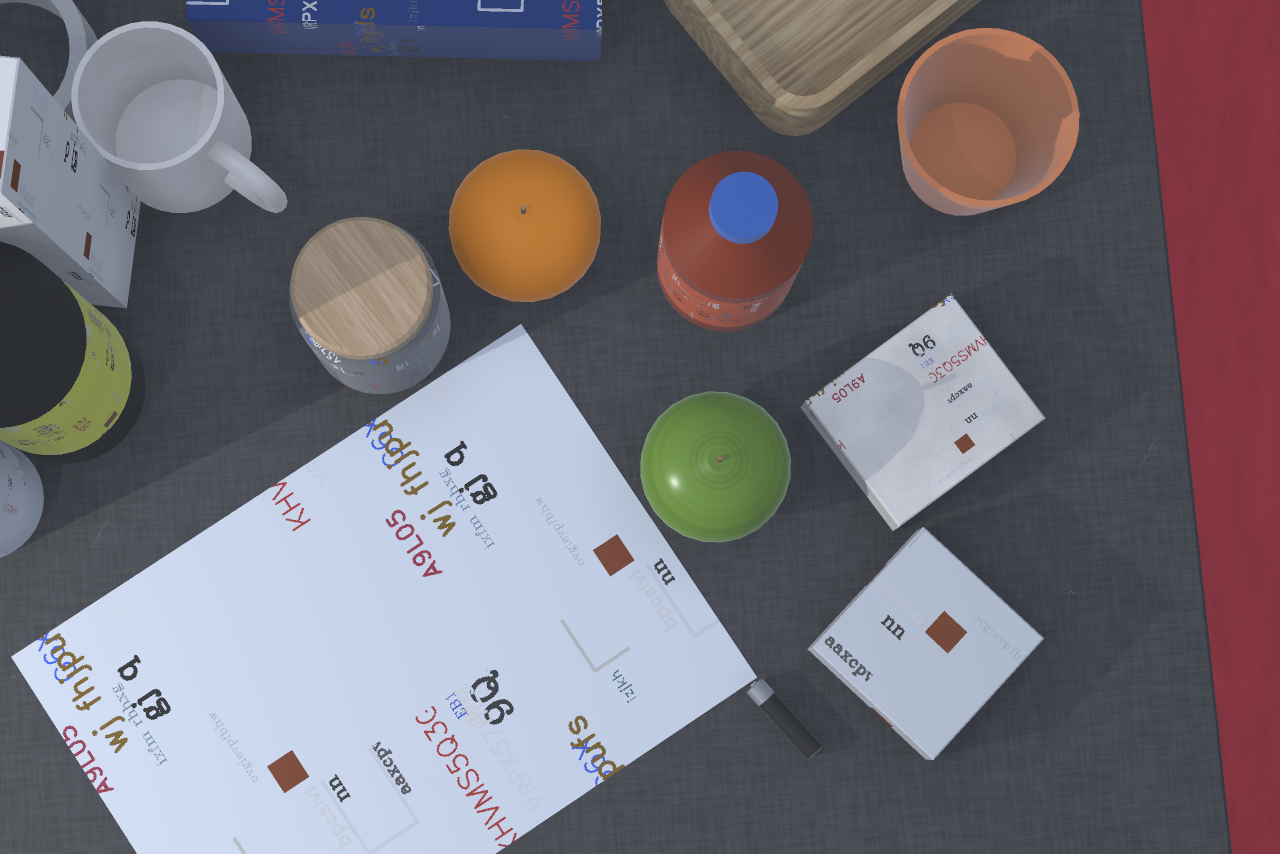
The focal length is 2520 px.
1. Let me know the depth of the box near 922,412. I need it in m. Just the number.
1.22
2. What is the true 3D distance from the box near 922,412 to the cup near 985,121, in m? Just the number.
0.16
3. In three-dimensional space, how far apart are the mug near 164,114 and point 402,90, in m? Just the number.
0.12
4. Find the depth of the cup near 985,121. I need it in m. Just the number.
1.27
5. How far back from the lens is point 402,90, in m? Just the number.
1.26
